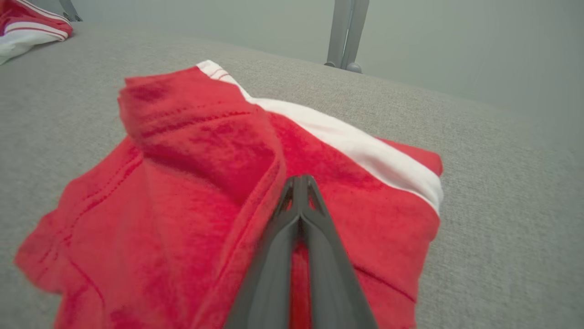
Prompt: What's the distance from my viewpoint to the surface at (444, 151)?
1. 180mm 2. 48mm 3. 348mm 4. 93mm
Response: 1.

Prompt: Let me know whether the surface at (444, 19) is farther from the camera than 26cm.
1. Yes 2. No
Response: 1.

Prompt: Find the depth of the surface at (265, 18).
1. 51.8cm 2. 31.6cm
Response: 1.

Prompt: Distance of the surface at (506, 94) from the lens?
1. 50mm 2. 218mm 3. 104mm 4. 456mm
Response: 4.

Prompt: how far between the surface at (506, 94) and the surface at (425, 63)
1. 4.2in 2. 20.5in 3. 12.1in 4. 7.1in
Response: 4.

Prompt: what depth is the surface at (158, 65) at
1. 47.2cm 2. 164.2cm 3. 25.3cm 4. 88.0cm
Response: 3.

